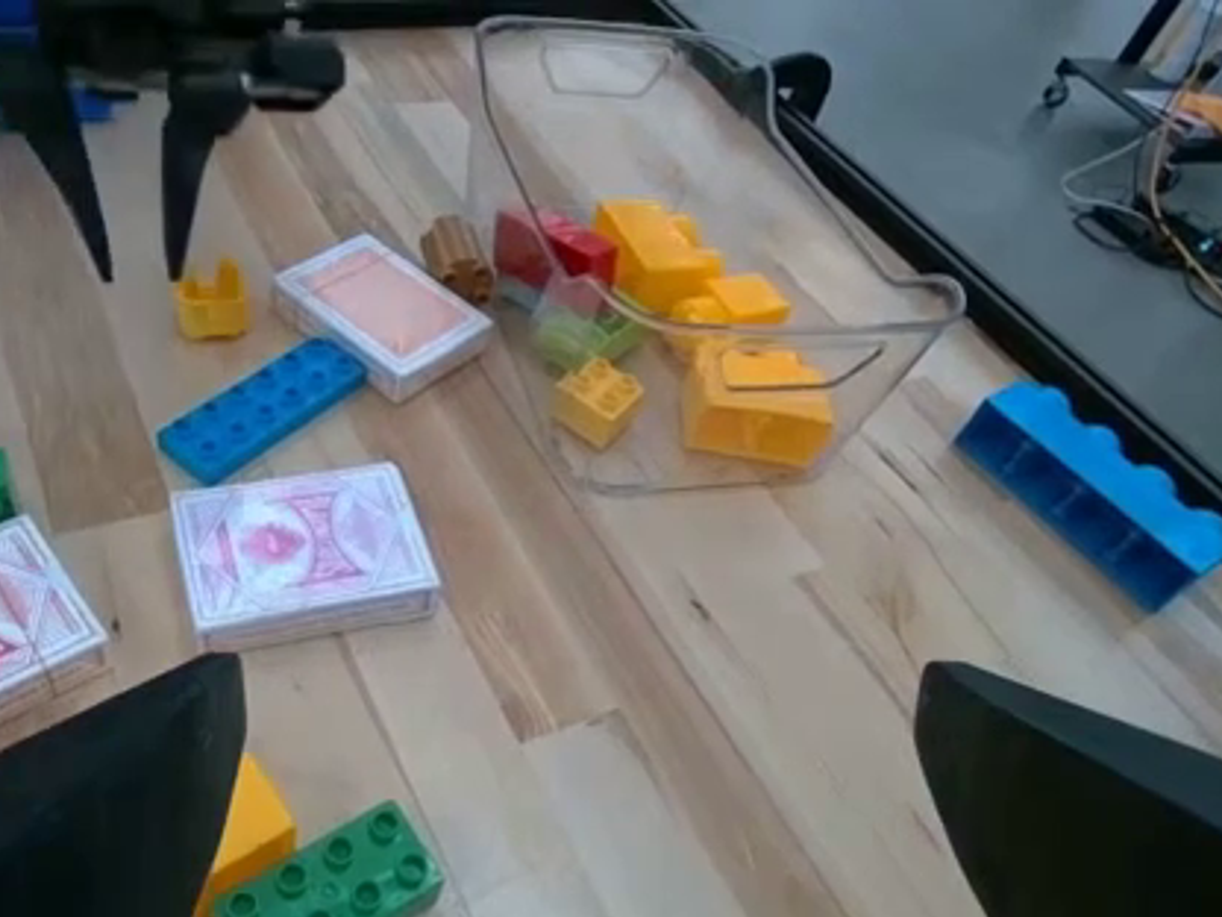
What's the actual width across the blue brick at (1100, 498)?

4.7 centimeters

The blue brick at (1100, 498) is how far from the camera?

46.3 centimeters

